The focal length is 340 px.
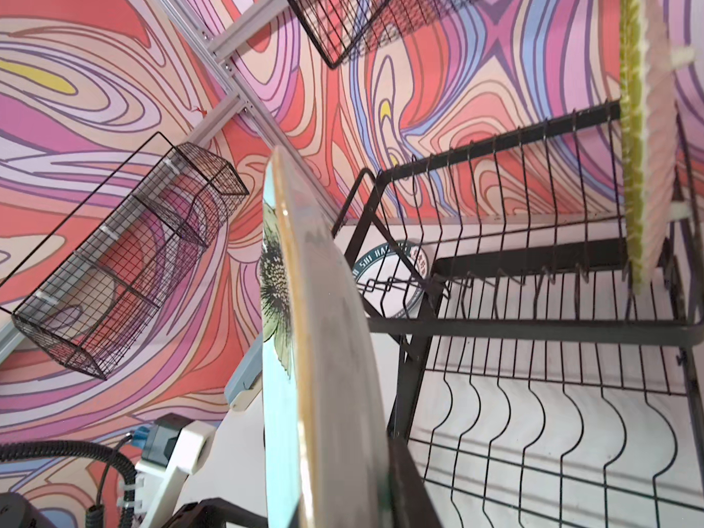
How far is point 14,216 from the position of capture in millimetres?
530

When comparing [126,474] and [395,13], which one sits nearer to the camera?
[126,474]

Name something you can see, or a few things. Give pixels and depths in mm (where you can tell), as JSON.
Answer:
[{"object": "pale green flowered plate", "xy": [311, 328], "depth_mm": 71}, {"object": "yellow plate", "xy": [645, 142], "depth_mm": 139}, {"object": "dish rack", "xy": [523, 322]}]

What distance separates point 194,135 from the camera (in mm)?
675

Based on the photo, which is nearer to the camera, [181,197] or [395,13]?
[395,13]

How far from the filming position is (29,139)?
537 millimetres

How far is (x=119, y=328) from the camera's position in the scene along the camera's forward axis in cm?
63.5

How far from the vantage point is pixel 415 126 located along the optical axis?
607mm

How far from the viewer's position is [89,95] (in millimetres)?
585

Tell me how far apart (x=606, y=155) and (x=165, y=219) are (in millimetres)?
733

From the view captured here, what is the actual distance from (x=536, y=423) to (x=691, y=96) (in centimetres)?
38.1

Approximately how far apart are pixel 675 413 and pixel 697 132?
0.30 m

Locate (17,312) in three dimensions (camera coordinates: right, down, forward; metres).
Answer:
(-0.496, 0.067, 0.515)

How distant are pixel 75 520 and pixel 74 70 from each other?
2.368ft

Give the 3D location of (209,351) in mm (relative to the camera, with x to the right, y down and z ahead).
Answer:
(-309, 178, 750)

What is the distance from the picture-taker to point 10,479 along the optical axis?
550mm

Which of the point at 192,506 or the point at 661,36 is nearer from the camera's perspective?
the point at 661,36

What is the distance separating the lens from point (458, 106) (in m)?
0.54
